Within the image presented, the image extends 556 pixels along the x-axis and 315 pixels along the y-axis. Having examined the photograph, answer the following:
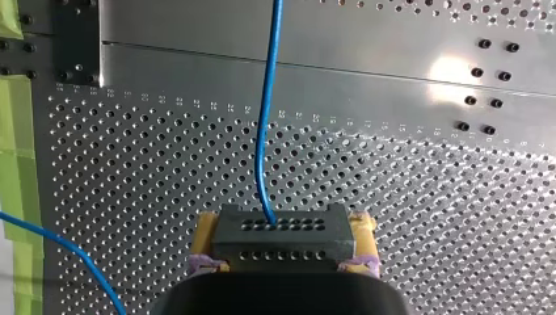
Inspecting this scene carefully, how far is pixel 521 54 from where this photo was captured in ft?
1.414

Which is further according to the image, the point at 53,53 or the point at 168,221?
the point at 168,221

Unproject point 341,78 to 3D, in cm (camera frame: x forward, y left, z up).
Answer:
(44.8, -7.0, 10.3)

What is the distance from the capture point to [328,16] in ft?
1.407

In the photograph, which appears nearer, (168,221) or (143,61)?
(143,61)

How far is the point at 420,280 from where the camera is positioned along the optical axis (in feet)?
1.704

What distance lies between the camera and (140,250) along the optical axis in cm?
52.4

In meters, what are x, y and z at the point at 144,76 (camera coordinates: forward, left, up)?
(0.458, 0.156, 0.106)

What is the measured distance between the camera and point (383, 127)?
0.463 metres

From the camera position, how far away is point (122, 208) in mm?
508

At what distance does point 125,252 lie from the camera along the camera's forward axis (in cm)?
52.8

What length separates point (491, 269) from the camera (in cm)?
51.2

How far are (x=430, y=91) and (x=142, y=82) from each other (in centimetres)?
33.1

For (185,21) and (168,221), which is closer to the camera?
(185,21)

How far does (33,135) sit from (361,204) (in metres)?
0.412

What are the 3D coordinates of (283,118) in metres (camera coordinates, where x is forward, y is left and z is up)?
(0.466, -0.005, 0.059)

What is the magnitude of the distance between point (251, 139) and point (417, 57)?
21.0 centimetres

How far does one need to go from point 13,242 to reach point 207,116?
1.058ft

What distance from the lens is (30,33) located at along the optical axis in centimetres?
44.9

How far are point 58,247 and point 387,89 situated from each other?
1.534ft

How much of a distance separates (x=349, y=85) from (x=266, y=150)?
0.401ft
